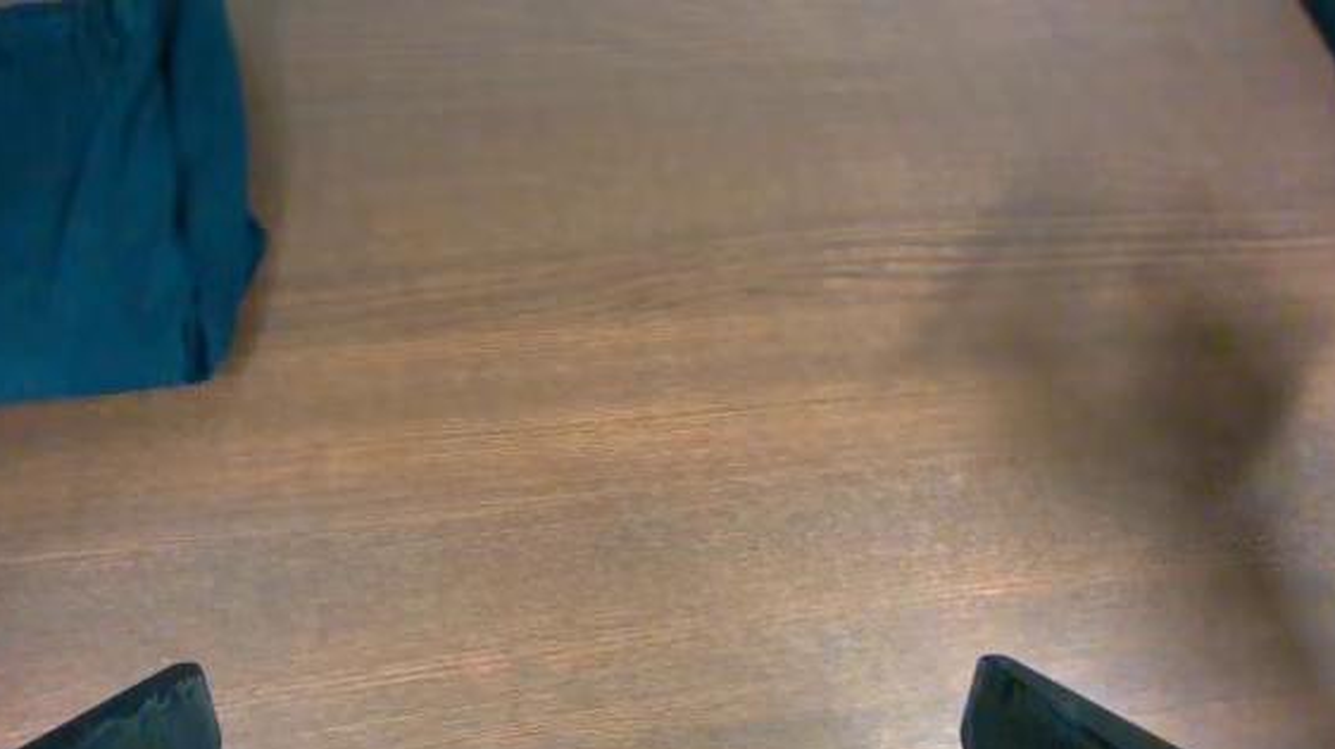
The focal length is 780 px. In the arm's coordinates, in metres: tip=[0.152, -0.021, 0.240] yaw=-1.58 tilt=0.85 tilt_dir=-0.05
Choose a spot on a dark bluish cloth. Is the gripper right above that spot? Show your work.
Dark bluish cloth: at (48, 234)
Spot straight below the gripper: (561, 737)
Offset right in the image ~ -0.249 m
Offset up in the image ~ 0.216 m
Image right, in the arm's axes = (cos(yaw), sin(yaw)) = (cos(-1.58), sin(-1.58)) = (-0.009, -1.000)
Image up, in the arm's axes = (-sin(yaw), cos(yaw)) = (1.000, -0.009)
Move = offset right * image right + offset up * image up = -0.249 * (-0.009, -1.000) + 0.216 * (1.000, -0.009) = (0.218, 0.247) m
Target = tip + move = (0.152, -0.021) + (0.218, 0.247) = (0.370, 0.226) m
Length of the move = sqrt(0.218**2 + 0.247**2) = 0.329 m
Lined up (within 0.02 m)? 0.329 >= 0.02, so no
